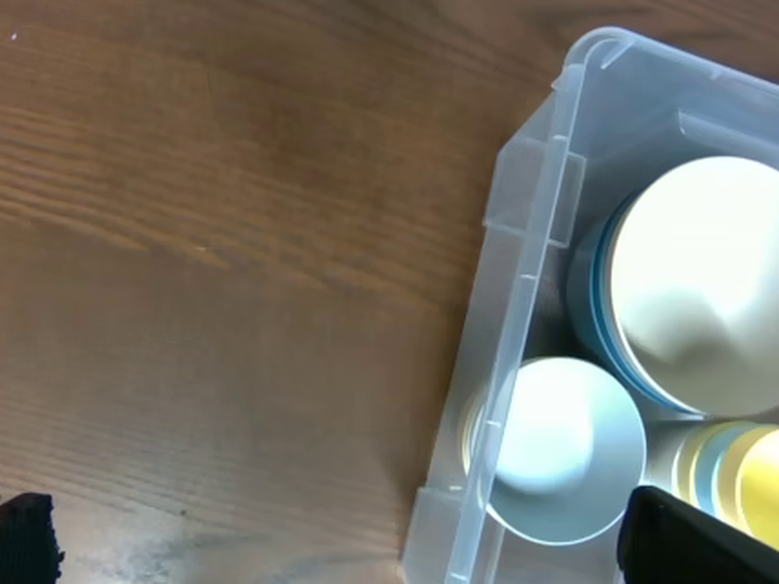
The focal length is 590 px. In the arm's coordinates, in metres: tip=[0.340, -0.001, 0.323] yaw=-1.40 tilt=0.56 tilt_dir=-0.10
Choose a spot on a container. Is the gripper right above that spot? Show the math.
Container: at (647, 108)
Going straight down, the gripper lands at: (245, 395)
Offset right in the picture ≈ 0.257 m
Offset up in the picture ≈ 0.194 m
Picture right, in the arm's axes = (cos(yaw), sin(yaw)) = (cos(-1.40), sin(-1.40)) = (0.170, -0.985)
Picture up, in the arm's axes = (-sin(yaw), cos(yaw)) = (0.985, 0.170)
Move = offset right × picture right + offset up × picture up = 0.257 × (0.170, -0.985) + 0.194 × (0.985, 0.170) = (0.235, -0.220) m
Target = tip + move = (0.340, -0.001) + (0.235, -0.220) = (0.575, -0.221) m
Distance to move = √(0.235² + (-0.220)²) = 0.322 m
Lined up (within 0.02 m)? 0.322 ≥ 0.02, so no
